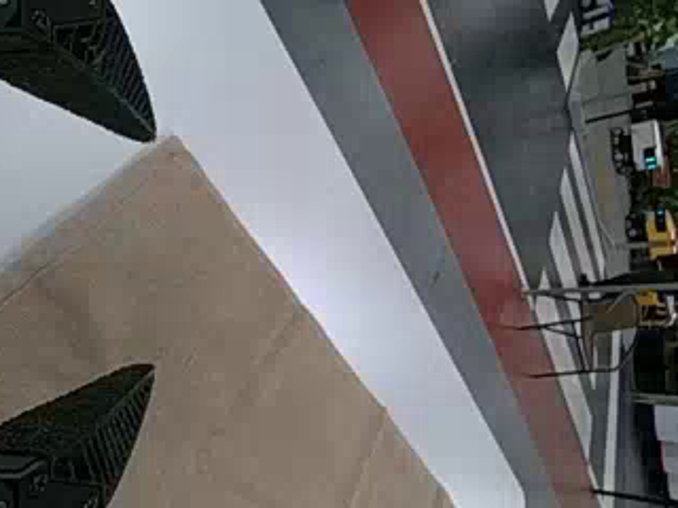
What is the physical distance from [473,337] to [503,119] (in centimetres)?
191.7

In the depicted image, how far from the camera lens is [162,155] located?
35.1 centimetres

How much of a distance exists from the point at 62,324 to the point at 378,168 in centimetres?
193.2

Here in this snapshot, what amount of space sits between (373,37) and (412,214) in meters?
0.896

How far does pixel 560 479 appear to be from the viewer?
12.804 ft

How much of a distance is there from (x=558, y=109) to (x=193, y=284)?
19.660ft

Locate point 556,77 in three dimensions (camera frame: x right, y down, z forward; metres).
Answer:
(2.602, -2.124, 5.480)

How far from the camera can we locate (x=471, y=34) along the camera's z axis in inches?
131.52

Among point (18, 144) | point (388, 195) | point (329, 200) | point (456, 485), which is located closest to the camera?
point (18, 144)

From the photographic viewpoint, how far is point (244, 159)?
0.418 metres

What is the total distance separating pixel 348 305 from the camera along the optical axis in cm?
51.7

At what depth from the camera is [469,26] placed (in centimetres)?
333.3

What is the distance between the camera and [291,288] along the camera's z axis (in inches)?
17.67

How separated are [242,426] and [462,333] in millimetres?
2444

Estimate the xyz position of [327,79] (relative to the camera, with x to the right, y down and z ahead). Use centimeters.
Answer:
(-4.9, -72.7, 190.1)

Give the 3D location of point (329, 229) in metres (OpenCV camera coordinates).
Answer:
(-0.011, -0.027, 0.503)

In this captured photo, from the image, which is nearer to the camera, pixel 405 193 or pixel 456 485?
pixel 456 485

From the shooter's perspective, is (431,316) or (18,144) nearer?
(18,144)

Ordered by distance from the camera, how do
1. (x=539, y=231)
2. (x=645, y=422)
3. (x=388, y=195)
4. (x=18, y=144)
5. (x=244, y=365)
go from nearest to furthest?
(x=18, y=144) < (x=244, y=365) < (x=388, y=195) < (x=539, y=231) < (x=645, y=422)

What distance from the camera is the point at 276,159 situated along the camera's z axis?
449 millimetres

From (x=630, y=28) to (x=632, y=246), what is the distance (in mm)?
3441

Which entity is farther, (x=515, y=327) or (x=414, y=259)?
(x=515, y=327)

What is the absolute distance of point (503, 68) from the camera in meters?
3.863
